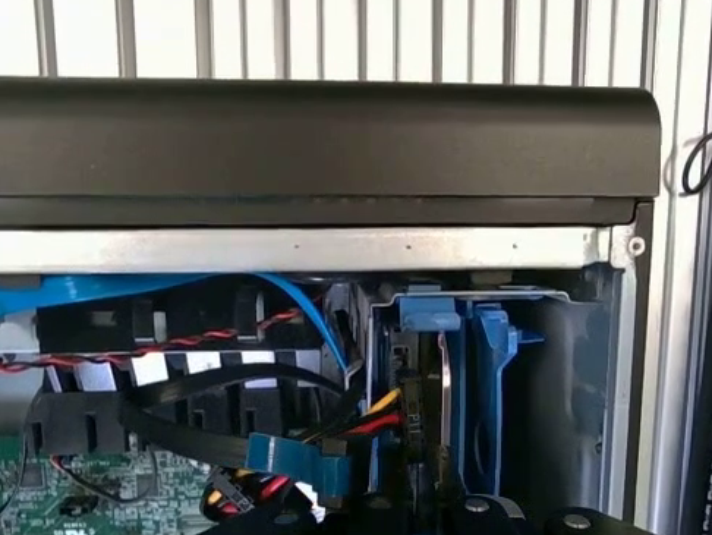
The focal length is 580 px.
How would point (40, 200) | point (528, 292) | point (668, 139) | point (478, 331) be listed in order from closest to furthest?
point (40, 200) → point (528, 292) → point (478, 331) → point (668, 139)

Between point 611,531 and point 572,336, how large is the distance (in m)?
0.108

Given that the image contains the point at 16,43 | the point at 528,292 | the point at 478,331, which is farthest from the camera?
the point at 16,43

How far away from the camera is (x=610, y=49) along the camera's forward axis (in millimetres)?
329

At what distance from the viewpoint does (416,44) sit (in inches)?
12.70

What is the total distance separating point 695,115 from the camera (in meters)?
0.332

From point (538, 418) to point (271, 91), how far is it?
15.2 cm

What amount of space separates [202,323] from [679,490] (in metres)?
0.315

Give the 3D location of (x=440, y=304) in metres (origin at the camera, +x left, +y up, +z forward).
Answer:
(-0.025, -0.011, 0.167)

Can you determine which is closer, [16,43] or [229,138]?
[229,138]

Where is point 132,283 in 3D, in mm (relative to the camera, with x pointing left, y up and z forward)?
(61, -5, 159)

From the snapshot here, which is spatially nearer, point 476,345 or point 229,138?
point 229,138

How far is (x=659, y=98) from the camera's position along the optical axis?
331mm

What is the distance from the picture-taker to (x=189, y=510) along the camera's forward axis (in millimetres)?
307

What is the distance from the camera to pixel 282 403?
0.231m

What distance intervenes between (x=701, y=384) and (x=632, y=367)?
229mm

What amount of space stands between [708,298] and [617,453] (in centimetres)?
22.7

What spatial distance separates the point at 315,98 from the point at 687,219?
27.9 centimetres

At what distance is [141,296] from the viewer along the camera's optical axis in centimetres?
21.0

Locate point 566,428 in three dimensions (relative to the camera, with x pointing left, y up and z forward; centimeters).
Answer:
(-7.4, -5.7, 19.8)

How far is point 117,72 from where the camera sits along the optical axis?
0.312 metres

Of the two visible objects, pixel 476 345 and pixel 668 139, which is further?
pixel 668 139

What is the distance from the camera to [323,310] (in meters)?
0.218
